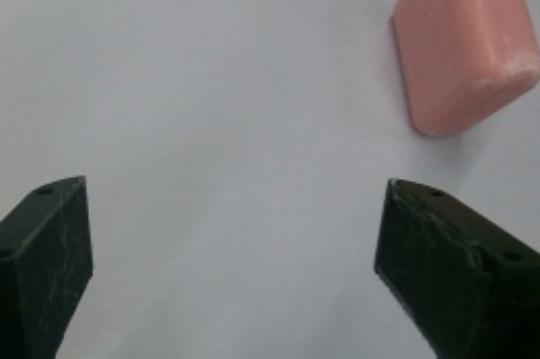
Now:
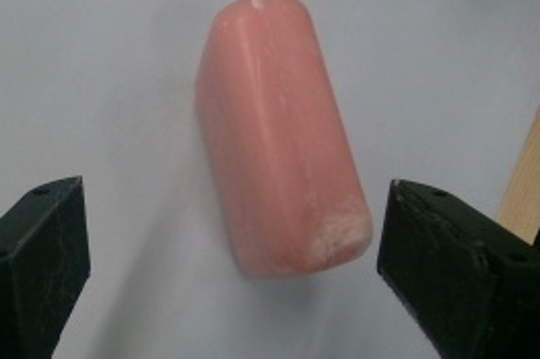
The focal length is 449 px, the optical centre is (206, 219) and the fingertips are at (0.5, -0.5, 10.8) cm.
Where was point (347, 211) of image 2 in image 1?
[529, 50]
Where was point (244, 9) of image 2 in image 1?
out of view
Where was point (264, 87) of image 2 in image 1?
out of view
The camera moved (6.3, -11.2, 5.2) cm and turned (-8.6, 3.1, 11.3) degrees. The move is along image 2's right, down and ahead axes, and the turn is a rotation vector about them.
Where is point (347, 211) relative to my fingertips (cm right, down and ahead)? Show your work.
Match in image 1: (529, 50)
Lens distortion: small
Without the rotation = (529, 50) rotated by (8.6, -3.1, -11.3) degrees = (471, -86)
Parallax in y = -86 - 211 = -297 px
Pixels from centre = -86 - 219 = -305 px
Depth = (focal length * move down - pixels from centre * move ahead) / parallax = (449 * (-11.2) - (-305) * 5.2) / (-297) = (-5028.8 - (-1586)) / (-297) = -3442.8 / (-297) = 11.6 cm
Right of the camera = (x - centre x) * depth / focal length = (347 - 206) * 11.6 / 449 = 3.6 cm
Down from the camera = (y - centre y) * depth / focal length = (211 - 219) * 11.6 / 449 = -0.2 cm
Offset = (right, down, depth) - fingertips = (3.6, -0.2, 11.6) - (0.5, -0.5, 10.8) = (3.1, 0.3, 0.8) cm
Would closing now pinch that exact spot? maybe
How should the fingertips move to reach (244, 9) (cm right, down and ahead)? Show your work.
Match in image 1: out of view, so can't triangulate
Estimated depth ≈ 12.1 cm
Right of the camera = (x - centre x) * depth / focal length = (244 - 206) * 12.1 / 449 = 1.0 cm
Down from the camera = (y - centre y) * depth / focal length = (9 - 219) * 12.1 / 449 = -5.7 cm
Offset = (right, down, depth) - fingertips = (1.0, -5.7, 12.1) - (0.5, -0.5, 10.8) = (0.5, -5.2, 1.3) cm
Would closing now pinch that exact spot? no
